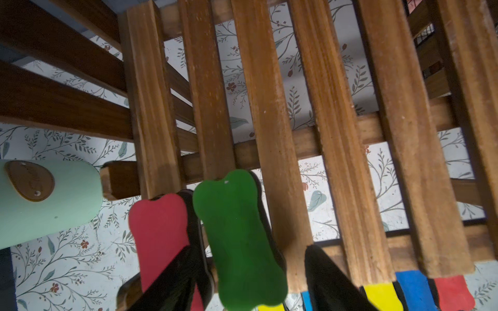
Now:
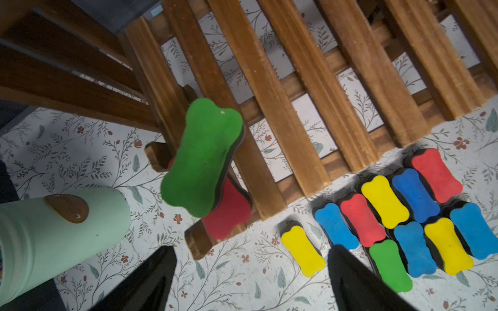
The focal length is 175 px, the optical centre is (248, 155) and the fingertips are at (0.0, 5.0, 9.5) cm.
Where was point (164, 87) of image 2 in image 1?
[152, 95]
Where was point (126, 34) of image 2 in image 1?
[127, 16]
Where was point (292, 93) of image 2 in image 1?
[303, 152]
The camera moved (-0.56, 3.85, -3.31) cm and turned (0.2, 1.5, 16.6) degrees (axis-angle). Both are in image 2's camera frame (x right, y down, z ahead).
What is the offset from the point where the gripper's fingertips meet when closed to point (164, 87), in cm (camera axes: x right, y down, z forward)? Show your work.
In image 1: (152, 95)
Lens distortion: small
With the camera's turn undone = (152, 95) rotated by (-0.2, -1.5, -16.6) degrees = (133, 126)
Parallax in y = 126 - 87 = 39 px
Pixels from centre = 126 - 155 = -29 px
Depth = (focal length * move down - pixels from centre * move ahead) / parallax = (175 * 3.85 - (-29) * (-3.31)) / 39 = (673.75 - 95.99) / 39 = 577.76 / 39 = 14.8 cm
Right of the camera ≈ -7.2 cm
Down from the camera ≈ -5.4 cm
Offset = (right, down, depth) - fingertips = (-7.2, -5.4, 14.8) - (0.0, 5.0, 9.5) = (-7.2, -10.4, 5.3) cm
If I closed now, would that point be between the fingertips? no
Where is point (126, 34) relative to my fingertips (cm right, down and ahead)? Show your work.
In image 1: (127, 16)
Lens distortion: small
With the camera's turn undone = (127, 16) rotated by (-0.2, -1.5, -16.6) degrees = (85, 56)
Parallax in x = 85 - 126 = -41 px
Pixels from centre = 85 - 248 = -163 px
Depth = (focal length * move right - pixels from centre * move ahead) / parallax = (175 * (-0.56) - (-163) * (-3.31)) / (-41) = (-98 - 539.53) / (-41) = -637.53 / (-41) = 15.5 cm
Right of the camera ≈ -10.8 cm
Down from the camera ≈ -10.0 cm
Offset = (right, down, depth) - fingertips = (-10.8, -10.0, 15.5) - (0.0, 5.0, 9.5) = (-10.8, -15.0, 6.0) cm
If I closed now, would that point be between the fingertips? no
